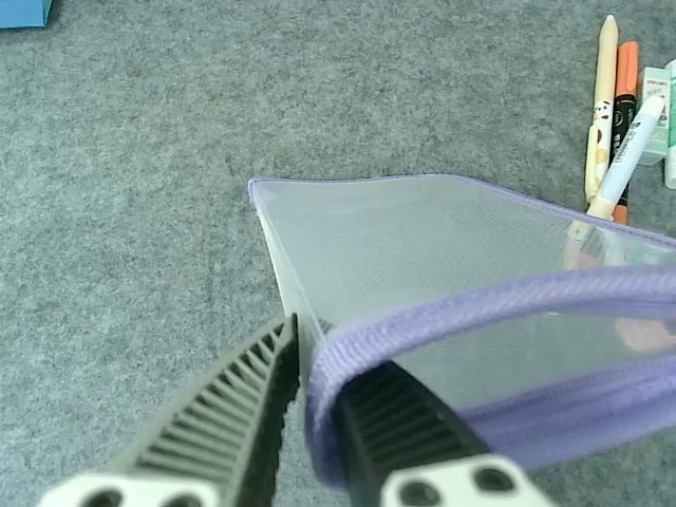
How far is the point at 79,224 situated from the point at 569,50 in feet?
1.136

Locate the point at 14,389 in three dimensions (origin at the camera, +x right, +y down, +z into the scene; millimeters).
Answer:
(-193, 81, 287)

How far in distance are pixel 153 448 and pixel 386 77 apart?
296mm

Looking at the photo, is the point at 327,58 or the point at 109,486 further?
the point at 327,58

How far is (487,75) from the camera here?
1.058 feet

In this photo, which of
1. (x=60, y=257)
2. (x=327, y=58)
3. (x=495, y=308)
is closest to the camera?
(x=495, y=308)

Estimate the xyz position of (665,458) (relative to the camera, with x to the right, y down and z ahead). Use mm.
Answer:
(177, 110, 254)

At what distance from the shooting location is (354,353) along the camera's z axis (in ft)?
0.343

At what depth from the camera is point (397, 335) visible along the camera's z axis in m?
0.104

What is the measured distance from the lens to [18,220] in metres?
0.317

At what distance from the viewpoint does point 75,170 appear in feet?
1.063

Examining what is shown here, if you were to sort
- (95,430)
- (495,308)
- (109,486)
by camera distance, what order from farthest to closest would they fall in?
(95,430) → (495,308) → (109,486)

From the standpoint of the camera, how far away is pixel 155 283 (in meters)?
0.299

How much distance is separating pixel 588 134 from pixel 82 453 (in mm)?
359

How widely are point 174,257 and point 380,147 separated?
5.92 inches

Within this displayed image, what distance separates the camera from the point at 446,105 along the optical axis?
0.319m

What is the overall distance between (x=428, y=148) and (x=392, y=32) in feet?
0.306

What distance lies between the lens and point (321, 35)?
0.340m

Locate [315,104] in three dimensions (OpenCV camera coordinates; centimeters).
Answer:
(-1.4, -10.2, 32.6)

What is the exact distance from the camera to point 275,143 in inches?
12.59

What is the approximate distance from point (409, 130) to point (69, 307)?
0.800 ft

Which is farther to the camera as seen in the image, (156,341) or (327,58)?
(327,58)

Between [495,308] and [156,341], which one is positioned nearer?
[495,308]
